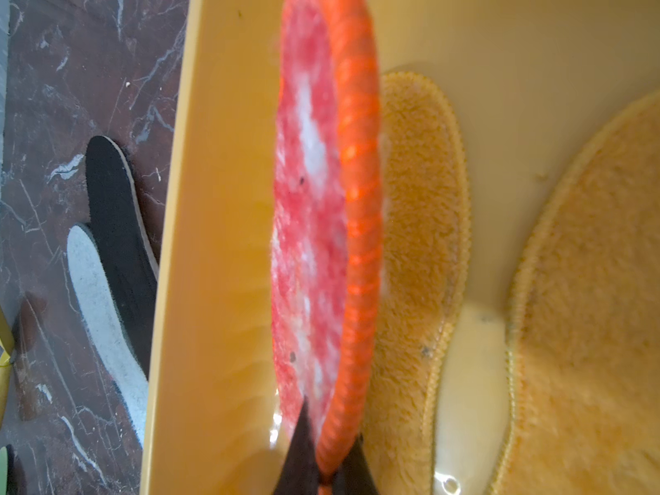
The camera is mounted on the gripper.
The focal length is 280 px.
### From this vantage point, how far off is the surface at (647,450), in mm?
About 94 mm

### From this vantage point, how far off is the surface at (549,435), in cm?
About 10.4 cm

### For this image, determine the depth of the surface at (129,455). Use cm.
About 26.7 cm

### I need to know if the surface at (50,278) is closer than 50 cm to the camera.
Yes

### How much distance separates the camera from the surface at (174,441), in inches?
About 5.1 in

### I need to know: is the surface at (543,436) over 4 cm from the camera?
Yes

